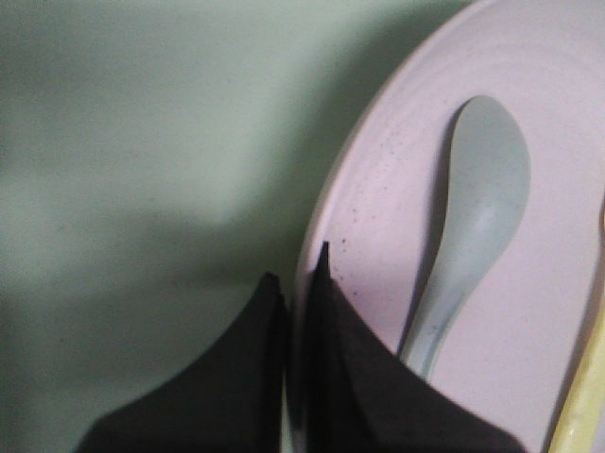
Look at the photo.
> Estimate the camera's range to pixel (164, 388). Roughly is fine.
approximately 7 centimetres
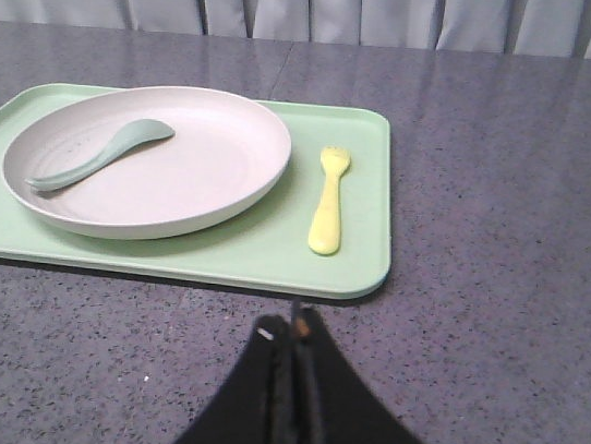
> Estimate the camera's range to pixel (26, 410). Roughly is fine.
approximately 27 centimetres
